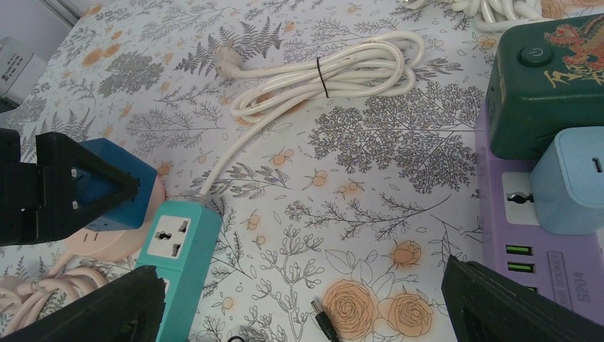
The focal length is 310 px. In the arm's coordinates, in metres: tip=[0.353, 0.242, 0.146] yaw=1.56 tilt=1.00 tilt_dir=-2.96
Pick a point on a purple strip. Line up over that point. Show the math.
Purple strip: at (523, 228)
Spot straight below the gripper: (368, 320)
Gap right in the image ≈ 0.097 m
Gap up in the image ≈ 0.044 m
Image right, in the arm's axes = (cos(yaw), sin(yaw)) = (cos(1.56), sin(1.56)) = (0.011, 1.000)
Image up, in the arm's axes = (-sin(yaw), cos(yaw)) = (-1.000, 0.011)
Move = gap right · image right + gap up · image up = 0.097 · (0.011, 1.000) + 0.044 · (-1.000, 0.011) = (-0.043, 0.097) m
New position = tip + move = (0.353, 0.242) + (-0.043, 0.097) = (0.310, 0.339) m
Length of the move = √((-0.043)² + 0.097²) = 0.106 m
Lined up to begin with (within 0.02 m)? 0.106 ≥ 0.02, so no
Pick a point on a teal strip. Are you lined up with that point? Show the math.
Teal strip: at (178, 260)
Spot straight below the gripper: (368, 320)
Gap right in the image ≈ -0.139 m
Gap up in the image ≈ 0.042 m
Image right, in the arm's axes = (cos(yaw), sin(yaw)) = (cos(1.56), sin(1.56)) = (0.011, 1.000)
Image up, in the arm's axes = (-sin(yaw), cos(yaw)) = (-1.000, 0.011)
Move = gap right · image right + gap up · image up = -0.139 · (0.011, 1.000) + 0.042 · (-1.000, 0.011) = (-0.044, -0.139) m
New position = tip + move = (0.353, 0.242) + (-0.044, -0.139) = (0.309, 0.103) m
Length of the move = √((-0.044)² + (-0.139)²) = 0.146 m
Lined up (within 0.02 m)? 0.146 ≥ 0.02, so no
